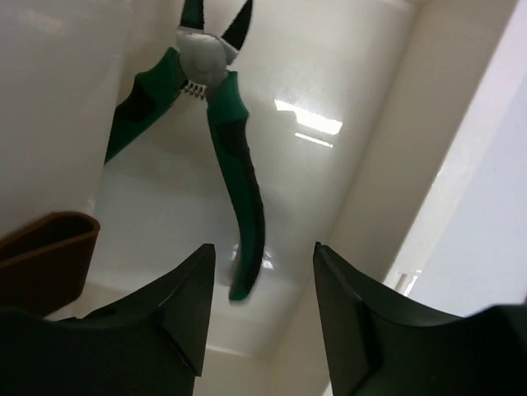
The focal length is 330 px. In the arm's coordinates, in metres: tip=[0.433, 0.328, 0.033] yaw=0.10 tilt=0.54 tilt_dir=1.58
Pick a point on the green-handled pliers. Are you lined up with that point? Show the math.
Green-handled pliers: pixel (149, 98)
Where the gripper would land: (261, 234)
Gap right in the image ≈ -0.047 m
Gap up in the image ≈ 0.066 m
Image right, in the arm's axes = (cos(yaw), sin(yaw)) = (cos(0.10), sin(0.10)) = (0.995, 0.100)
Image up, in the arm's axes = (-sin(yaw), cos(yaw)) = (-0.100, 0.995)
Move = gap right * image right + gap up * image up = -0.047 * (0.995, 0.100) + 0.066 * (-0.100, 0.995) = (-0.053, 0.061) m
Goal = tip + move = (0.433, 0.328) + (-0.053, 0.061) = (0.380, 0.389) m
Distance to move = sqrt((-0.053)^2 + 0.061^2) = 0.081 m
Lined up (within 0.02 m)? 0.081 >= 0.02, so no
